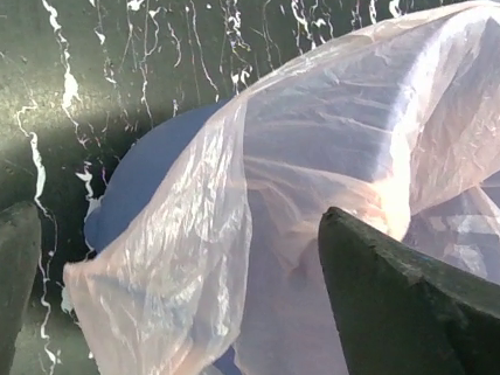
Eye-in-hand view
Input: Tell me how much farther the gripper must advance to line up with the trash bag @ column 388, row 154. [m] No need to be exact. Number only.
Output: 0.02
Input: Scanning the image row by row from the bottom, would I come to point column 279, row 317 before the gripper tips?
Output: yes
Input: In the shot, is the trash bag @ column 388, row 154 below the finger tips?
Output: no
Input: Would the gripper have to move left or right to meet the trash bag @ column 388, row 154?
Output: right
